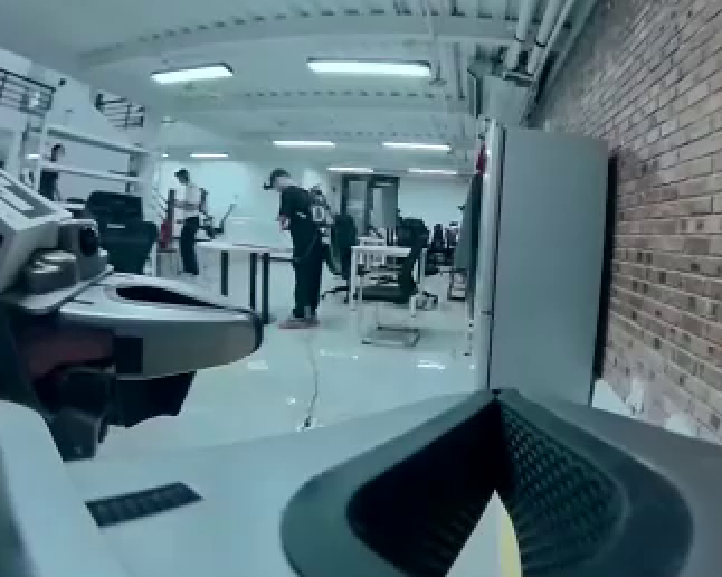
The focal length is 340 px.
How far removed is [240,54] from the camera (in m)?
3.584

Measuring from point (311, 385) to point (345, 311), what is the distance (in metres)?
1.884

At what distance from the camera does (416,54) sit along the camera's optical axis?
3.086 metres

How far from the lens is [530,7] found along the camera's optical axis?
1461 millimetres

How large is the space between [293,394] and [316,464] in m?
2.218

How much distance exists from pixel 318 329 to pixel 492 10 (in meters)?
3.307

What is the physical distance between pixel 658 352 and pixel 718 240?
47.9 cm

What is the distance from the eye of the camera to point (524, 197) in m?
1.270

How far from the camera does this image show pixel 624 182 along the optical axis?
1.088m

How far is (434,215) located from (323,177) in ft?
4.975

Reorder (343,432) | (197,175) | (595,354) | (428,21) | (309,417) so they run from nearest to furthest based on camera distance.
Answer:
(343,432) → (595,354) → (309,417) → (428,21) → (197,175)

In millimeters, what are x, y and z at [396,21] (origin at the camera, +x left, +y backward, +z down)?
(-134, -2479, -2327)

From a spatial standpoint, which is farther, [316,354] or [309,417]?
[316,354]

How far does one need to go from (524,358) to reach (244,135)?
181.90 inches

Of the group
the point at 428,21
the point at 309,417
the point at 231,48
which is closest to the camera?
the point at 309,417

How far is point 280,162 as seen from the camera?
14.646ft

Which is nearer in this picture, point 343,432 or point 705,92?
point 343,432

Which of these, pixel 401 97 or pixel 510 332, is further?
pixel 401 97

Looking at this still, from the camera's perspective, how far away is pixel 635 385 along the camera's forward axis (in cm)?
99.8

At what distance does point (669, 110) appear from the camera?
69.7 cm

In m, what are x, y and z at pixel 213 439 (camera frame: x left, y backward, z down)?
(0.730, -1.674, 0.713)

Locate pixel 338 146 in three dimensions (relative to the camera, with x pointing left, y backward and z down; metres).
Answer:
(0.358, -4.185, -1.751)

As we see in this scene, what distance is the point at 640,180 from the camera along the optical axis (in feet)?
3.093
